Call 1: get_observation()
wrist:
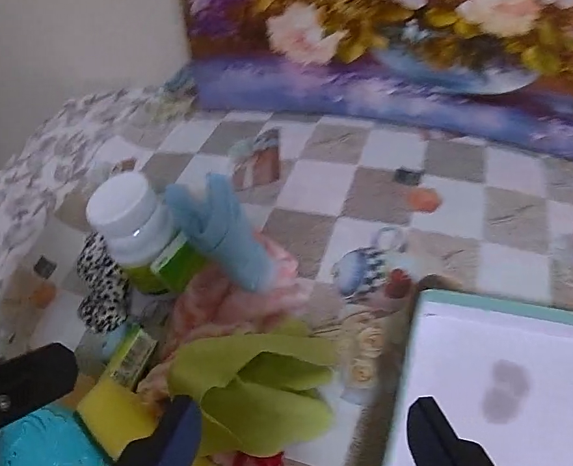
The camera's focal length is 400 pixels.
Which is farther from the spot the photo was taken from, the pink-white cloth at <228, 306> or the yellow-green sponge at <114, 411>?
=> the pink-white cloth
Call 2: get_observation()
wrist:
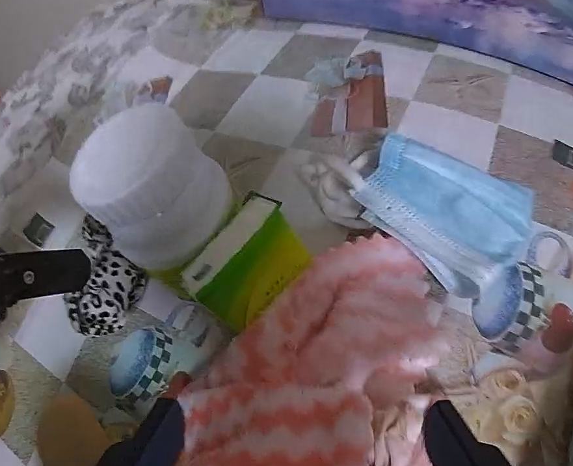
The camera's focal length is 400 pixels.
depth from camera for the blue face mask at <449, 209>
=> 18.6 centimetres
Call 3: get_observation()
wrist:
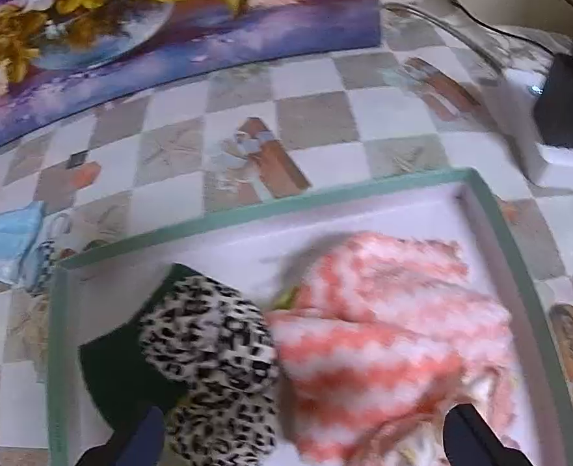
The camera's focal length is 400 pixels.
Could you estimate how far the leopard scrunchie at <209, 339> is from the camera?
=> 17.5 centimetres
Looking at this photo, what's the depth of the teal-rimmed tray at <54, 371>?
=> 21.5 centimetres
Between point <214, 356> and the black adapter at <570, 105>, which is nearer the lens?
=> point <214, 356>
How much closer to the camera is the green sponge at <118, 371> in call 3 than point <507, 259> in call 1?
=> 8.6 centimetres
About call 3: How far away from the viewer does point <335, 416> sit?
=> 15.9 centimetres
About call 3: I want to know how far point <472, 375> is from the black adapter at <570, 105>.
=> 19.7 centimetres
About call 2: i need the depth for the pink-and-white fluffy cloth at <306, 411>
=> 13.2 centimetres
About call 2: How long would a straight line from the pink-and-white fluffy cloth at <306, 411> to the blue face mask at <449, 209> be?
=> 11.8 centimetres
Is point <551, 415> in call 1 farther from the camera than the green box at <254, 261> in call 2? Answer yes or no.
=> yes
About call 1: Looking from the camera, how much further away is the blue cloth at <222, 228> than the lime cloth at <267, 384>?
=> 3.4 centimetres
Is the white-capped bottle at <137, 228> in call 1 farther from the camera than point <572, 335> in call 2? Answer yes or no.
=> yes
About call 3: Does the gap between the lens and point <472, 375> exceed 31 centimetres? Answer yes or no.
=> no
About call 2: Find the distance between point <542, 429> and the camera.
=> 14.3 centimetres
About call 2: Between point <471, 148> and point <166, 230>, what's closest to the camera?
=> point <166, 230>
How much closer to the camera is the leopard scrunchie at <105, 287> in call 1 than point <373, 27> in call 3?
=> 6.4 centimetres
